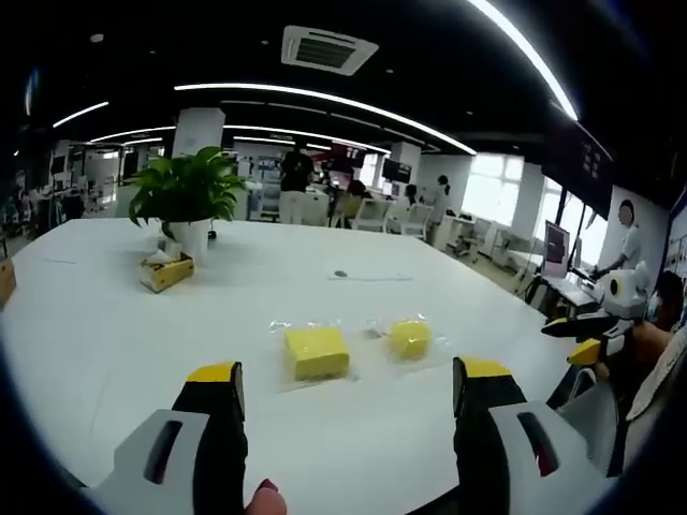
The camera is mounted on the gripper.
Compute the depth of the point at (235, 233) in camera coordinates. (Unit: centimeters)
86.9 centimeters.

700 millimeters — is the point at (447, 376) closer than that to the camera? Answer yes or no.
Yes.

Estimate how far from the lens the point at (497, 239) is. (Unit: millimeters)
4323 millimeters.

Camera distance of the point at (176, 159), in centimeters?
40.4 centimeters.

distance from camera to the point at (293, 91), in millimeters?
3205 millimeters.

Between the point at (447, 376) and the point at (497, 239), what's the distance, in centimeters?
514.9 centimeters.

